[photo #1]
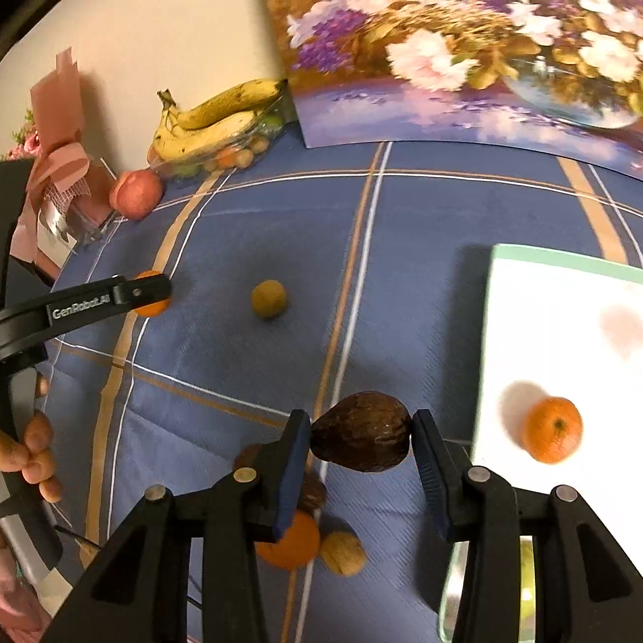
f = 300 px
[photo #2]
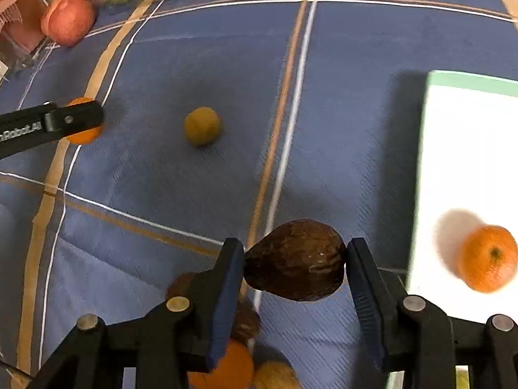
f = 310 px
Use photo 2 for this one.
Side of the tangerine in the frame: right.
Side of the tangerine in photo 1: right.
